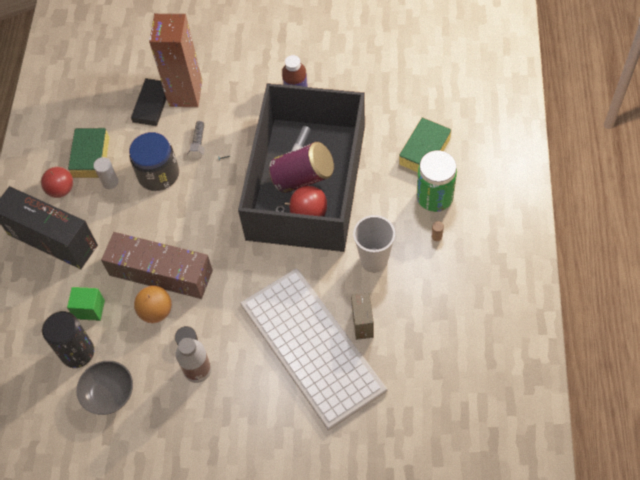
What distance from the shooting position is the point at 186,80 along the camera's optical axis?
6.595 feet

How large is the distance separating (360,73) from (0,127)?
1273 millimetres

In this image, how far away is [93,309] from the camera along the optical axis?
5.956 feet

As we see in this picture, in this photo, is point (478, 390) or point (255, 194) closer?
point (478, 390)

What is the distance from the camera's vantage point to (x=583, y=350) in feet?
8.018

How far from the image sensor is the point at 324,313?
6.001 ft

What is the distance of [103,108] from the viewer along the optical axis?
6.904 feet

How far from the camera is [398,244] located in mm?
1910

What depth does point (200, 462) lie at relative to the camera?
1722mm

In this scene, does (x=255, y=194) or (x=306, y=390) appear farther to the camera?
(x=255, y=194)

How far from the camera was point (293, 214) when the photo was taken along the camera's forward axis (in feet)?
5.957

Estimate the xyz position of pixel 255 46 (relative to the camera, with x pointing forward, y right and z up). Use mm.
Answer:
(2165, -143, 430)

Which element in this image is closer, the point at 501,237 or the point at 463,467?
the point at 463,467

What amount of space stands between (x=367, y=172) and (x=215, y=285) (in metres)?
0.390

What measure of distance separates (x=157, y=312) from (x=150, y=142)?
0.355m

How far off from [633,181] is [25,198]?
5.358ft

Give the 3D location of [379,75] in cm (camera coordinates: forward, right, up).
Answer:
(210.9, 12.9, 35.6)
